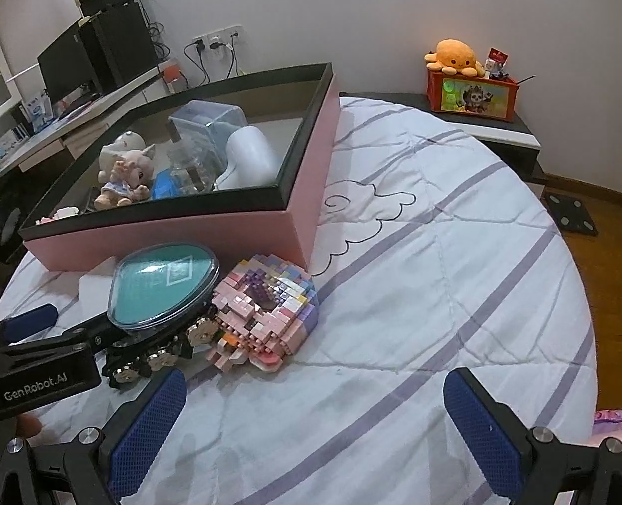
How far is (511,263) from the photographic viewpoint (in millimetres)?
153

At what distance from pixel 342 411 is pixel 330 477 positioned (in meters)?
0.030

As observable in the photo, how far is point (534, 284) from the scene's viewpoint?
14.1cm

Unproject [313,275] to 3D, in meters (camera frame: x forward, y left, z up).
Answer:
(0.172, -0.001, -0.013)

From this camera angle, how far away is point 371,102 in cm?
33.0

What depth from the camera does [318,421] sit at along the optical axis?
0.385 ft

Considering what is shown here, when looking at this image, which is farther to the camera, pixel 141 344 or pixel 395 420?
pixel 141 344

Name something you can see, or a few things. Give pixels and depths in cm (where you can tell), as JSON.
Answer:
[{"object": "teal oval case", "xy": [164, 286], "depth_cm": 15.1}, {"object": "monitor", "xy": [69, 71]}, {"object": "pink brick model", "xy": [264, 316], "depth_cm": 13.6}, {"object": "orange plush", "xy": [454, 56], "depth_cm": 80.8}, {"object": "black hair clip", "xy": [154, 356], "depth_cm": 13.6}]

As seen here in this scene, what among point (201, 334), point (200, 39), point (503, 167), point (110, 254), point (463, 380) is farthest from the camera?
point (200, 39)

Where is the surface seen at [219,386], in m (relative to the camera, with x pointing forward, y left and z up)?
(0.136, 0.045, -0.064)

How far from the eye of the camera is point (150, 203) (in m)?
0.153

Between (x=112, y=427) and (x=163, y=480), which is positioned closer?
(x=112, y=427)

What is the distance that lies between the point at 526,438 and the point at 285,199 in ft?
0.437

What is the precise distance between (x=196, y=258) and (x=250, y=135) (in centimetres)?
8.3

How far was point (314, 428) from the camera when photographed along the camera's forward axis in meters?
0.115

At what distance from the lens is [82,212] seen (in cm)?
27.9

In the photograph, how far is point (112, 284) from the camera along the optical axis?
0.520 ft

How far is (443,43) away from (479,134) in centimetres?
35.8
